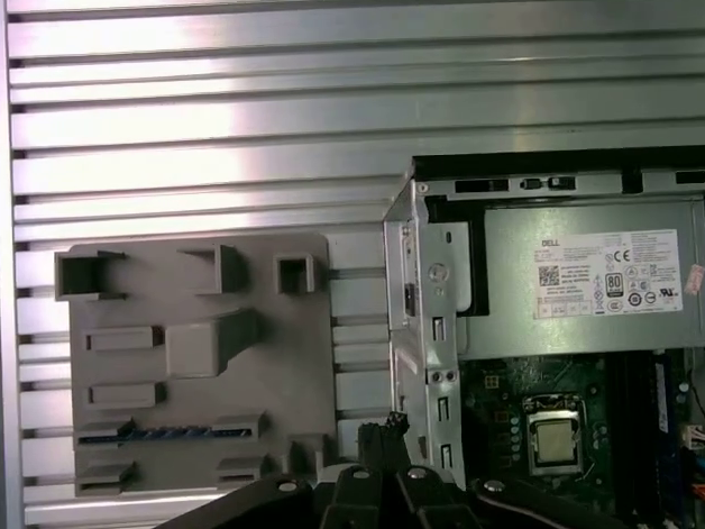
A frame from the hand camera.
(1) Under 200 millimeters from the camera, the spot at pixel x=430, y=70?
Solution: No.
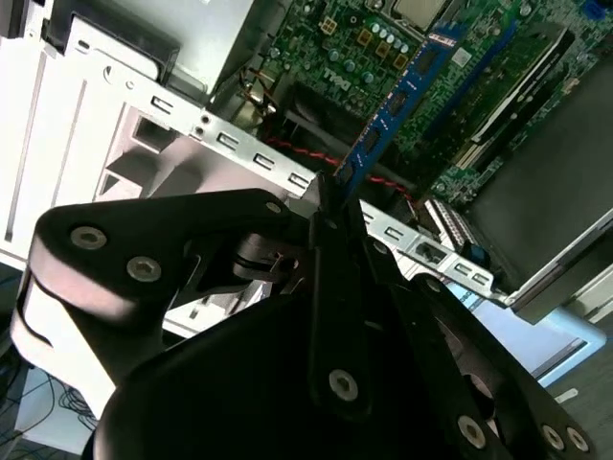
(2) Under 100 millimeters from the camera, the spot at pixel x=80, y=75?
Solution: No.
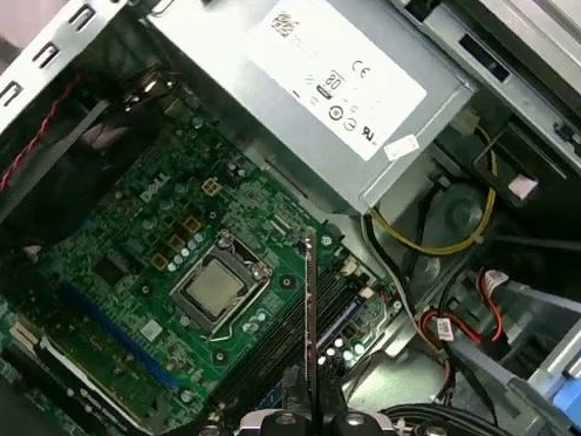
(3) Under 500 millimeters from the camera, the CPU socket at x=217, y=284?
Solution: Yes.
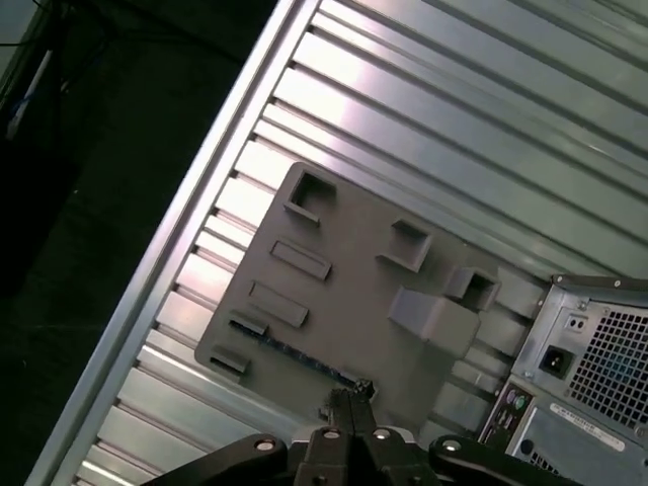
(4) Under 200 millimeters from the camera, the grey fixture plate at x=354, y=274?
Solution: No.
